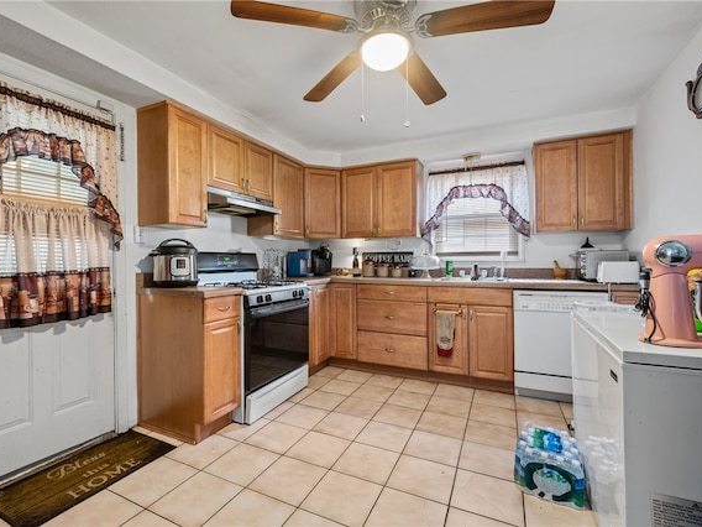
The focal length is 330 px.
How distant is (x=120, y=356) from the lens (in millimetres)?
2262

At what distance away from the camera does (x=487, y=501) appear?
1.63 meters

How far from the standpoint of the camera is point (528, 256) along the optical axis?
347 centimetres

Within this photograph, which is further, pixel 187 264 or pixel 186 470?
pixel 187 264

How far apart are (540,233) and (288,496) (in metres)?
3.07

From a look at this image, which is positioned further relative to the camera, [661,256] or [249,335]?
[249,335]

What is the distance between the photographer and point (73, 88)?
202 centimetres

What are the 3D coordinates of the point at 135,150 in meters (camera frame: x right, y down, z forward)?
(-1.56, -0.81, 2.35)

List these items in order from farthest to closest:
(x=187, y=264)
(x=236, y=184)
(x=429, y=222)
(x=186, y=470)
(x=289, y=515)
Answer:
(x=429, y=222) → (x=236, y=184) → (x=187, y=264) → (x=186, y=470) → (x=289, y=515)

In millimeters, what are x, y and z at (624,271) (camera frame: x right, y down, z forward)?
(2050, 60, 2569)

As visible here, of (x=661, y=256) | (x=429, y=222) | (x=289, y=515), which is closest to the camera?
(x=661, y=256)

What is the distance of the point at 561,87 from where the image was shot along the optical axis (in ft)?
8.28

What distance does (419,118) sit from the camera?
119 inches

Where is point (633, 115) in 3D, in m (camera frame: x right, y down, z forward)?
(2.34, -1.23, 2.84)

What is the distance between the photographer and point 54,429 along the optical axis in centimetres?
192

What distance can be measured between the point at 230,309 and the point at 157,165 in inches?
44.5

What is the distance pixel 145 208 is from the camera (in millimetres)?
2334

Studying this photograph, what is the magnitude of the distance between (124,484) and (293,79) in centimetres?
264

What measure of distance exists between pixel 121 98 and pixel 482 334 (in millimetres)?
3322

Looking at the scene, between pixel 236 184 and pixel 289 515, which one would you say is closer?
pixel 289 515

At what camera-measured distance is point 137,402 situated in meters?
2.36

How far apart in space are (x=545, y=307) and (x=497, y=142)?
163 cm

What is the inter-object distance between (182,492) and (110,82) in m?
2.37
